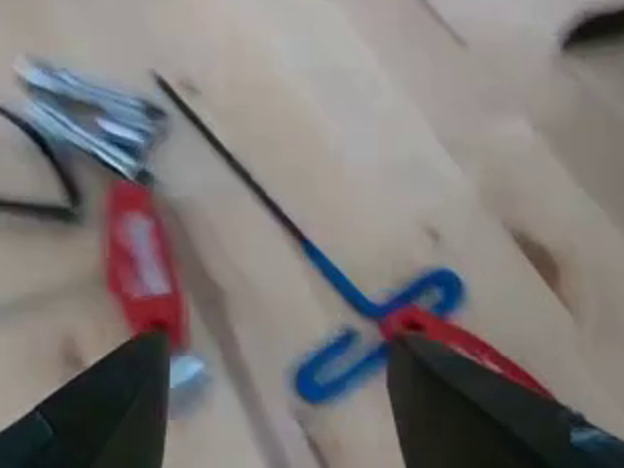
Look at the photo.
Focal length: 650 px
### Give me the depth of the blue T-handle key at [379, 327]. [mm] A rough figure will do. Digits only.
247

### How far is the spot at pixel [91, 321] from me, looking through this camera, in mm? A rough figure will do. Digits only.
237

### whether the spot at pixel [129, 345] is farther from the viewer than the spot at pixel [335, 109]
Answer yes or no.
No

